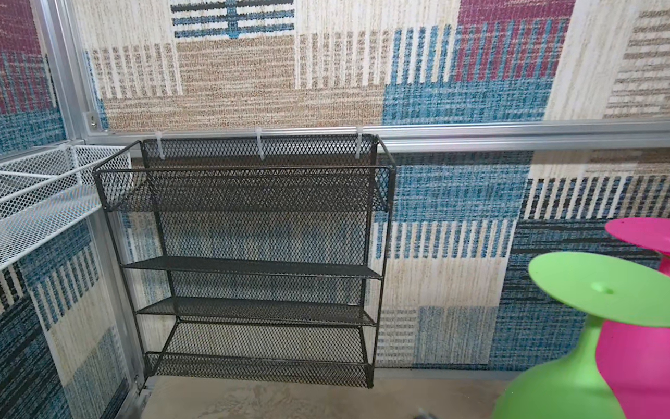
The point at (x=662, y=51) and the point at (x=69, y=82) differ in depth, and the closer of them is the point at (x=69, y=82).
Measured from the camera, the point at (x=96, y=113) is 46.4 cm away.
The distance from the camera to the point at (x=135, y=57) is 45.2 cm.
